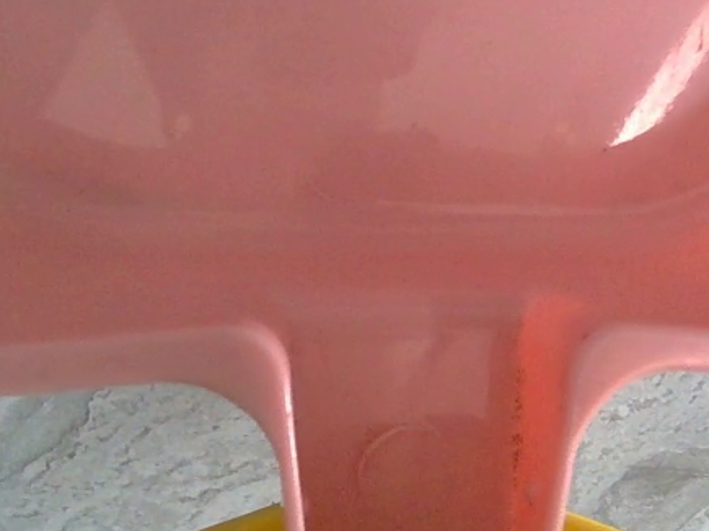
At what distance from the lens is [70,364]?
55mm

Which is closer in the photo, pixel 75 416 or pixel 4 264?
pixel 4 264

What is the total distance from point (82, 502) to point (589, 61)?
0.382 ft

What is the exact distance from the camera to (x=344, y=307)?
56 mm

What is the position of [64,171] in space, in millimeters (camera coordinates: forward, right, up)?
(84, -37, 12)

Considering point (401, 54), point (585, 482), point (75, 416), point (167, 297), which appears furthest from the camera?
point (585, 482)

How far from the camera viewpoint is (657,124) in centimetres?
8.5

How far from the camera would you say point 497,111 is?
0.277ft

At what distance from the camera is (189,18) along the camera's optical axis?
80 mm

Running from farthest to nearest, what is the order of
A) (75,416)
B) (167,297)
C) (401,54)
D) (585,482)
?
(585,482) → (75,416) → (401,54) → (167,297)

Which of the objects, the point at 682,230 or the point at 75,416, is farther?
the point at 75,416

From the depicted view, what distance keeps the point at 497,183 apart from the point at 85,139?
0.177 feet

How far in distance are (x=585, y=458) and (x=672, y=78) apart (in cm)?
8.1

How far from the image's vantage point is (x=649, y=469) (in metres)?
0.13

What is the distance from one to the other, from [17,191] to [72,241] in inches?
0.56

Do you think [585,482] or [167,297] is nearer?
[167,297]

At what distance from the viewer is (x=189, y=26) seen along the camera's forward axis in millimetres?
81

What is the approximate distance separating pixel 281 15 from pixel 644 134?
0.166 feet

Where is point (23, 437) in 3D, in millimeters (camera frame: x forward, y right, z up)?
(114, -58, -30)

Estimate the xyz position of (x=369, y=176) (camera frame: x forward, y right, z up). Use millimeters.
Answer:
(85, 2, 12)

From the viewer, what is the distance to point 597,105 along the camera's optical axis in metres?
0.09

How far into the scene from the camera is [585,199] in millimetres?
85

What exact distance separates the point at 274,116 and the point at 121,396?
58 millimetres
